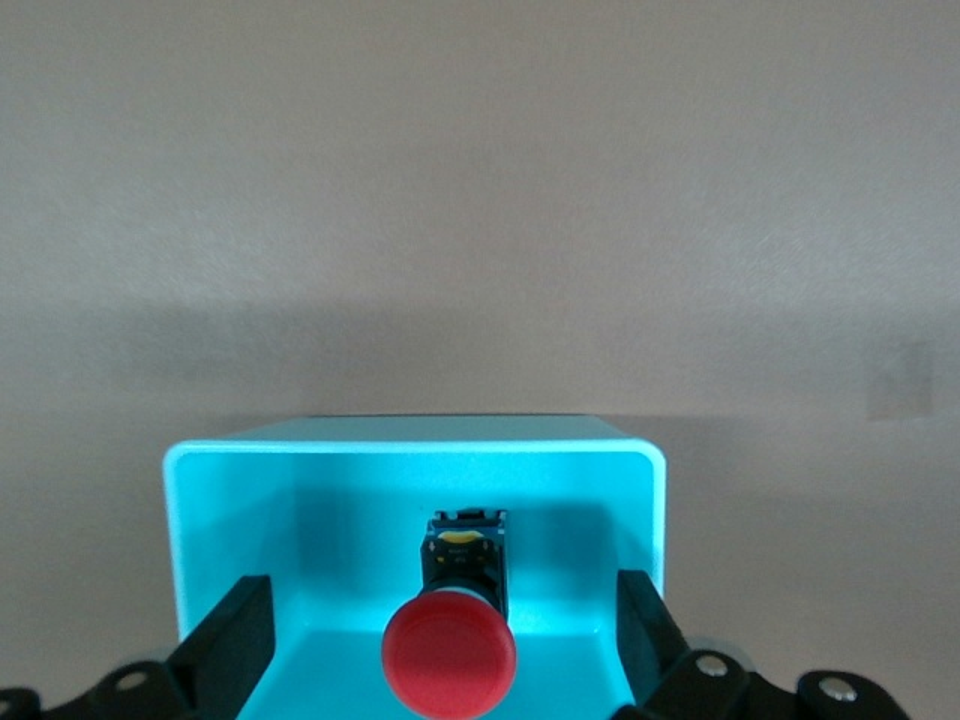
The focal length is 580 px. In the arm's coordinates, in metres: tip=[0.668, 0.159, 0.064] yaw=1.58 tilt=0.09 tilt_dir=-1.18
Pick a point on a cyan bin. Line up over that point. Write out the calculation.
Cyan bin: pixel (407, 447)
Where the gripper would land: (449, 583)
Error right in the picture ≈ -0.011 m
Error up in the picture ≈ 0.038 m
Picture right, in the arm's axes = (cos(yaw), sin(yaw)) = (cos(1.58), sin(1.58)) = (-0.009, 1.000)
Picture up, in the arm's axes = (-sin(yaw), cos(yaw)) = (-1.000, -0.009)
Move = error right × picture right + error up × picture up = -0.011 × (-0.009, 1.000) + 0.038 × (-1.000, -0.009) = (-0.038, -0.011) m
New position = tip + move = (0.668, 0.159) + (-0.038, -0.011) = (0.630, 0.148) m
Length of the move = √((-0.038)² + (-0.011)²) = 0.040 m
Lined up before the move (within 0.02 m)? 0.040 ≥ 0.02, so no
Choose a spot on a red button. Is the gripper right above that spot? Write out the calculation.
Red button: pixel (450, 653)
Where the gripper would land: (449, 583)
Error right in the picture ≈ 0.002 m
Error up in the picture ≈ -0.016 m
Picture right, in the arm's axes = (cos(yaw), sin(yaw)) = (cos(1.58), sin(1.58)) = (-0.009, 1.000)
Picture up, in the arm's axes = (-sin(yaw), cos(yaw)) = (-1.000, -0.009)
Move = error right × picture right + error up × picture up = 0.002 × (-0.009, 1.000) + (-0.016) × (-1.000, -0.009) = (0.016, 0.002) m
New position = tip + move = (0.668, 0.159) + (0.016, 0.002) = (0.684, 0.161) m
Length of the move = √(0.016² + 0.002²) = 0.016 m
Lined up (within 0.02 m)? 0.016 < 0.02, so yes
